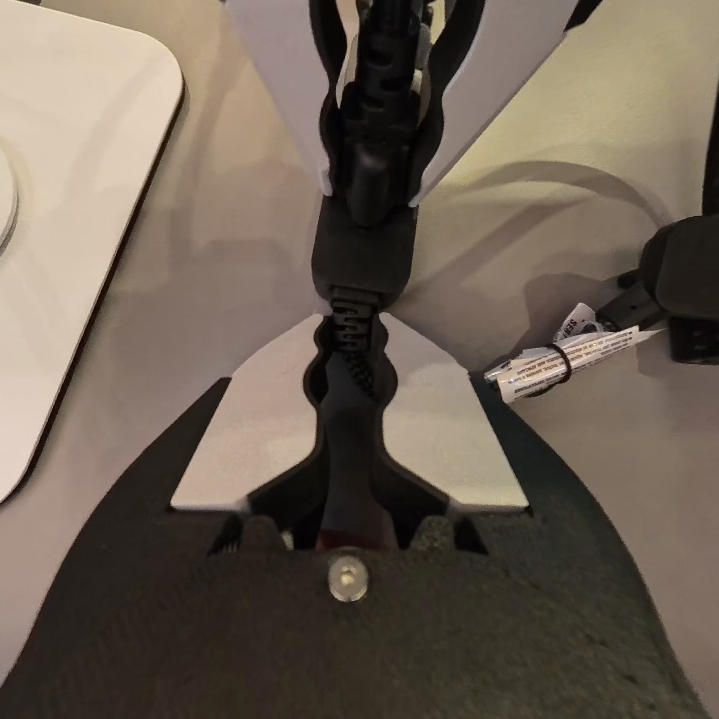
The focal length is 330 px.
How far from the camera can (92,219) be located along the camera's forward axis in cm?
13.9

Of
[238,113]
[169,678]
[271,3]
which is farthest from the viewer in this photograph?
[238,113]

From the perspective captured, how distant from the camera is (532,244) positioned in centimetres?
15.8

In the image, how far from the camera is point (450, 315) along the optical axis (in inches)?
5.91

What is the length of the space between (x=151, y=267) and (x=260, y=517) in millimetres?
129

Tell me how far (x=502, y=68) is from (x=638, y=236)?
0.448ft

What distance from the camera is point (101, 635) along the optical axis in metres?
0.04

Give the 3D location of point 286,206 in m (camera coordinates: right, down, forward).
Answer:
(-0.034, -0.071, 0.151)

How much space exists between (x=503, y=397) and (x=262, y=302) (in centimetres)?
10.7

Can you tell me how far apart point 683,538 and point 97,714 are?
19.7 centimetres

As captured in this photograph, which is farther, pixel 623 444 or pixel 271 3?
pixel 623 444

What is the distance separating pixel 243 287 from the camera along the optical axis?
0.14m

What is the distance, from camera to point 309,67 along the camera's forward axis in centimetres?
7.4

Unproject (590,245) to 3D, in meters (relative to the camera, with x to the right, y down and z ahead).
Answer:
(0.110, -0.055, 0.160)

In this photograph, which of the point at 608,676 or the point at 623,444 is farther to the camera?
the point at 623,444

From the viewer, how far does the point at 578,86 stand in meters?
0.17

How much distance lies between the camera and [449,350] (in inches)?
5.82
